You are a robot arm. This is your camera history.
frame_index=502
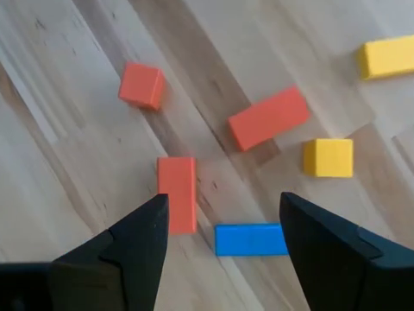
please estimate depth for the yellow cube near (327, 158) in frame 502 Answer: About 22.3 centimeters from the camera.
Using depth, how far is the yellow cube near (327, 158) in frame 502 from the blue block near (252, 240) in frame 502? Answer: My estimate is 9.2 centimeters.
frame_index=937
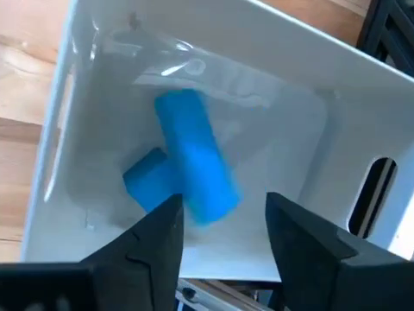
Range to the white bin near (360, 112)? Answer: Depth: 20.1 centimeters.
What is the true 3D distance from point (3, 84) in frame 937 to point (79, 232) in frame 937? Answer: 10.2 centimeters or so.
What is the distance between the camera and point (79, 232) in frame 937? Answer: 18.8 centimeters or so.
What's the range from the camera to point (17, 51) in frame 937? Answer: It's about 15.0 centimeters away.
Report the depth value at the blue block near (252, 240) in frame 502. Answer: 23.7 centimeters, roughly.
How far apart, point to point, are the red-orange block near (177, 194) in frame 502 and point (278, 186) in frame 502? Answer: Roughly 9.2 centimeters.
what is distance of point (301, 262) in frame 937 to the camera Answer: Around 7.5 centimeters.
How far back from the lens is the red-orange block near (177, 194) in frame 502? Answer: Maybe 22.3 centimeters.
